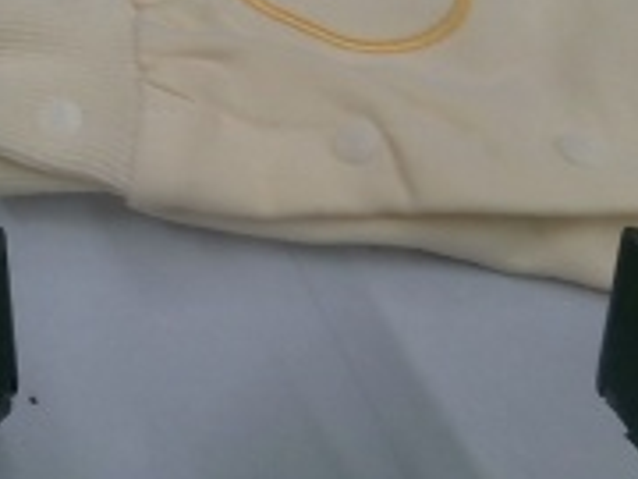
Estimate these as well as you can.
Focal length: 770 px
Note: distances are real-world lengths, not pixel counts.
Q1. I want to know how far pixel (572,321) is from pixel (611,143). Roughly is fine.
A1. approximately 36 mm

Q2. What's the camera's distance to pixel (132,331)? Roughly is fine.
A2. approximately 149 mm

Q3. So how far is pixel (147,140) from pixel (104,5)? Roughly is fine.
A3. approximately 36 mm

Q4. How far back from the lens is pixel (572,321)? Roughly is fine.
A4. approximately 155 mm

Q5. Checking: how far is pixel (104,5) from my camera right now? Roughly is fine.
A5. approximately 154 mm

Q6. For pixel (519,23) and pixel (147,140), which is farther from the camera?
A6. pixel (519,23)

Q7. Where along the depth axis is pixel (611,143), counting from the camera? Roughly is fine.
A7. approximately 158 mm

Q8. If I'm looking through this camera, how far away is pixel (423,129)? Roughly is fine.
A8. approximately 153 mm

